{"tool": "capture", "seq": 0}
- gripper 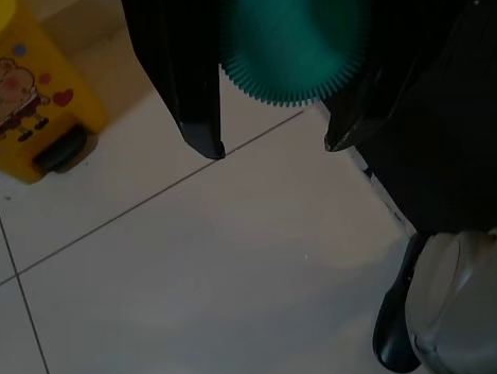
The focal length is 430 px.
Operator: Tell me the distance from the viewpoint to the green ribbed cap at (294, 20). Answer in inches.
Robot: 3.1 in
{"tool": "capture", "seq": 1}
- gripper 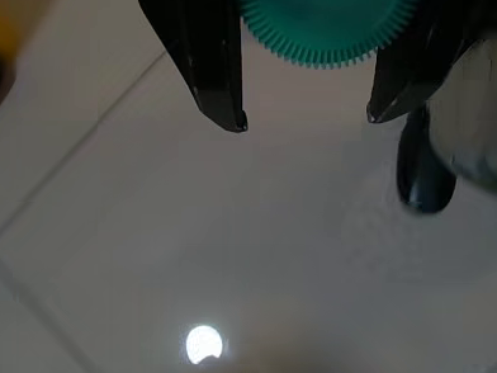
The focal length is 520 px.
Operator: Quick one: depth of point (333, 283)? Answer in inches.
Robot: 22.6 in
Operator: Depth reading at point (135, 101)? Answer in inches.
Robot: 25.1 in
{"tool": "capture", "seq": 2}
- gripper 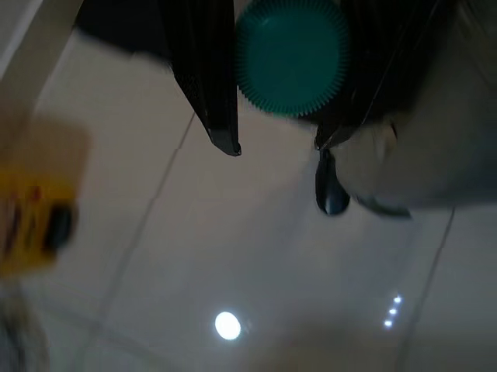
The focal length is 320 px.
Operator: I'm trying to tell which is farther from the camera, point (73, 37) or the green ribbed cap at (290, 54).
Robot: point (73, 37)
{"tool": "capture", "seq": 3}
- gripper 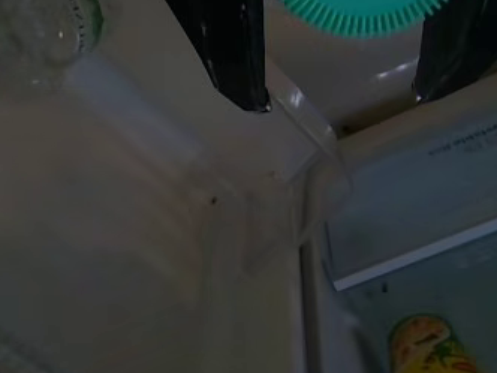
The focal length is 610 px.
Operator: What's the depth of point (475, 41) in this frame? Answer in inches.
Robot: 3.3 in
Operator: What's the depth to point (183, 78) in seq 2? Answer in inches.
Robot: 2.9 in
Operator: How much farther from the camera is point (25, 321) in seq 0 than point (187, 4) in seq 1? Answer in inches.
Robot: 22.2 in
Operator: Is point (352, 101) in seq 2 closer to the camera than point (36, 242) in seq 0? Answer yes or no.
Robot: yes
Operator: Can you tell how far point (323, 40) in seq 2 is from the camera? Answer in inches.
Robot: 2.8 in
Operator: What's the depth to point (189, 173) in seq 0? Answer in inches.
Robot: 26.5 in
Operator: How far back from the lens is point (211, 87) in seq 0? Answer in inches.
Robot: 3.3 in
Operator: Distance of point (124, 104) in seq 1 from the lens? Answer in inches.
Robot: 25.3 in
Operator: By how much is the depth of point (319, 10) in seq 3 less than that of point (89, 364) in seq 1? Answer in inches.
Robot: 21.3 in
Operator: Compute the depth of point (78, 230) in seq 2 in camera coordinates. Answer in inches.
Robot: 24.9 in
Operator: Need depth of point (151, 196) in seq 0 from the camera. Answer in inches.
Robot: 26.3 in
